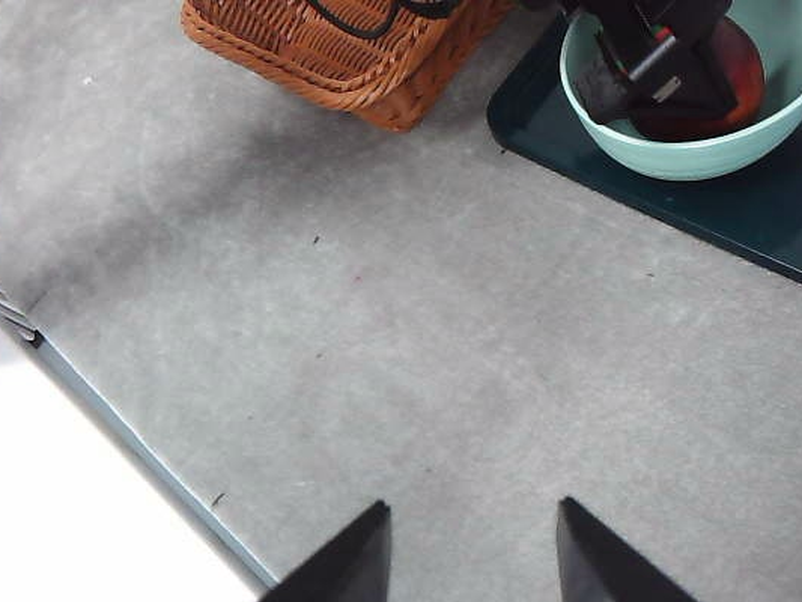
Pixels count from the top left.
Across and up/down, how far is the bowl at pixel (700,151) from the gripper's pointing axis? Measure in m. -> Move 0.095 m right and 0.050 m up.
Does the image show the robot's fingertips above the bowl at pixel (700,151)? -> No.
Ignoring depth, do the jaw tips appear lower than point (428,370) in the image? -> Yes.
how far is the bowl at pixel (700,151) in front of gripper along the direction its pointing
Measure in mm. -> Looks like 192 mm.
